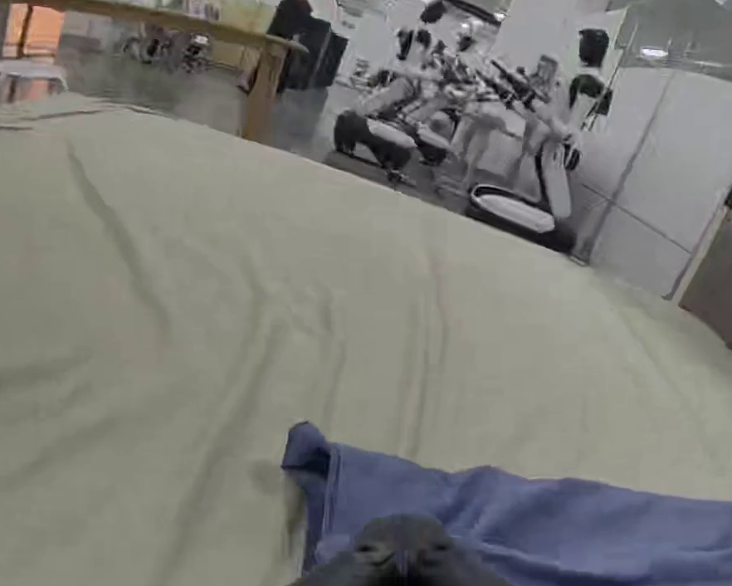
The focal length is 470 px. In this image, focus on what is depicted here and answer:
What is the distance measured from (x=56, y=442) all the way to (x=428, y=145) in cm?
496.9

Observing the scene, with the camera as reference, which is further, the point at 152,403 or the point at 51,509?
the point at 152,403

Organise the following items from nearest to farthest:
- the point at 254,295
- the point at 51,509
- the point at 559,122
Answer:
1. the point at 51,509
2. the point at 254,295
3. the point at 559,122

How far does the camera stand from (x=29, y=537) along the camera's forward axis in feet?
0.553

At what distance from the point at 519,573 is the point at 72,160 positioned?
744 millimetres

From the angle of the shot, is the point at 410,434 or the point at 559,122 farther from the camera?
the point at 559,122

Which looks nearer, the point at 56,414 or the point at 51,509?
the point at 51,509

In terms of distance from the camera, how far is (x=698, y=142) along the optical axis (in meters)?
2.615

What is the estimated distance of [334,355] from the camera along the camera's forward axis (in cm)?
40.5

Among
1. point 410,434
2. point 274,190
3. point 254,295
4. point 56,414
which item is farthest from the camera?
point 274,190

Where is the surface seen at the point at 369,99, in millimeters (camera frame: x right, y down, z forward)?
(14, -1644, 3794)

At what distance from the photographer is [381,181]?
3535mm

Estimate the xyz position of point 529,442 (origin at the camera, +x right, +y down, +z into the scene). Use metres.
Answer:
(0.143, 0.132, 0.385)

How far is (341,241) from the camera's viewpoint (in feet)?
2.215

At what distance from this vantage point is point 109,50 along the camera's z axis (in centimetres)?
554.7

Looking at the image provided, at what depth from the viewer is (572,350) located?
24.66 inches

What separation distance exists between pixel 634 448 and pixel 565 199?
2.591m

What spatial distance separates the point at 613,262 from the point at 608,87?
1.403 metres

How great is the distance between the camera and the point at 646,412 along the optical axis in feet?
1.737

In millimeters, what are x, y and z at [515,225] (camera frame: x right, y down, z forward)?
(872, -402, 2648)

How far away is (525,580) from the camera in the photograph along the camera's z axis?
243 mm

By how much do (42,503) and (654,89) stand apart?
4.214 metres

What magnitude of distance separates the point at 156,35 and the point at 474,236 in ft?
21.252
